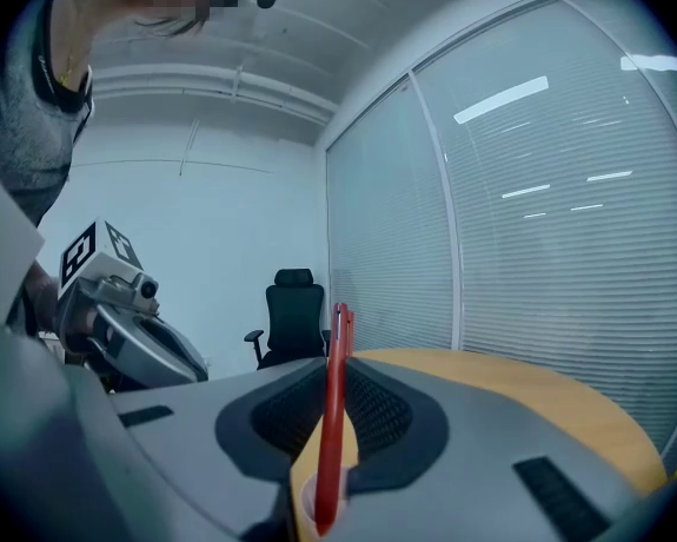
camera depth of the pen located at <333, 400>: 99 mm.
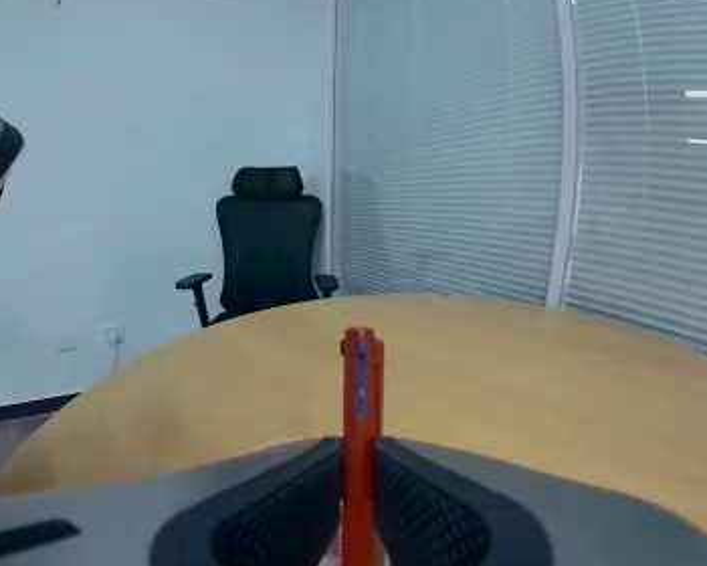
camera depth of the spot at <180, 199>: 1359 mm.
